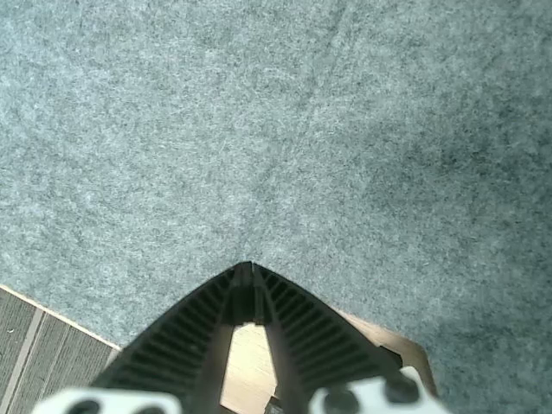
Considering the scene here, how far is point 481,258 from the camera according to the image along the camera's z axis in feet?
0.731

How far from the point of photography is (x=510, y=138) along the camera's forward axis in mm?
212

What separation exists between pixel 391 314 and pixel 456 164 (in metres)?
0.093

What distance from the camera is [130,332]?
0.855ft

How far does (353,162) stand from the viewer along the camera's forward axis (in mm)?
224

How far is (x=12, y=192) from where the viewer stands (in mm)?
256

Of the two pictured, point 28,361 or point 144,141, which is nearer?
point 144,141

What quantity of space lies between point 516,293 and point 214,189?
0.184 m

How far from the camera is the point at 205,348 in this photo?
0.091m

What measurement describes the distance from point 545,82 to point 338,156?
11.3 cm

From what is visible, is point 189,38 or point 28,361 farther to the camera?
point 28,361

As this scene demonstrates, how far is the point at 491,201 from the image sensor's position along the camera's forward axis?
0.218 meters

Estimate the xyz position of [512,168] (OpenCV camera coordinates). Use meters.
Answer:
(0.129, -0.021, 0.214)

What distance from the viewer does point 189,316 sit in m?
0.102

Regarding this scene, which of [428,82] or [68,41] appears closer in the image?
[428,82]

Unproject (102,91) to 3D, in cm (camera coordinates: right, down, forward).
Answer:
(-10.5, -7.0, 23.8)

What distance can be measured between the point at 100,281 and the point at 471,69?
10.07 inches

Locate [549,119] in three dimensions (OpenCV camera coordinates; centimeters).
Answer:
(14.5, -4.6, 20.8)

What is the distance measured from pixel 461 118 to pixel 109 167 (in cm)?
20.8

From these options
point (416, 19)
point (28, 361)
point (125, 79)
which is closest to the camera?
point (416, 19)

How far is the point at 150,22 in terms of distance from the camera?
228 millimetres

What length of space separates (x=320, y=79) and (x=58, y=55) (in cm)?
16.0

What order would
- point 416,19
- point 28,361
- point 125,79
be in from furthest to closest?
point 28,361 > point 125,79 > point 416,19
